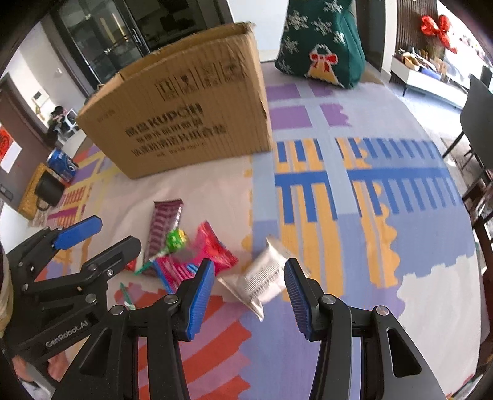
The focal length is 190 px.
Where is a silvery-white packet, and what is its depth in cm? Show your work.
Position in the image: (262, 277)
Opposite edges: (238, 300), (286, 248)
Size in pixels = sqrt((286 - 238)**2 + (300 - 248)**2) = 71 px
True size ~ 5.9 cm
Distance = focal length * true size / size in pixels = 190 * 5.9 / 71 = 15.8 cm
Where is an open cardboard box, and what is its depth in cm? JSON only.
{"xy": [181, 120], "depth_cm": 17.6}
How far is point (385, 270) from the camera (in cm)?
14.3
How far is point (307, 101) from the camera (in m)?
0.272
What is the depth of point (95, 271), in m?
0.085
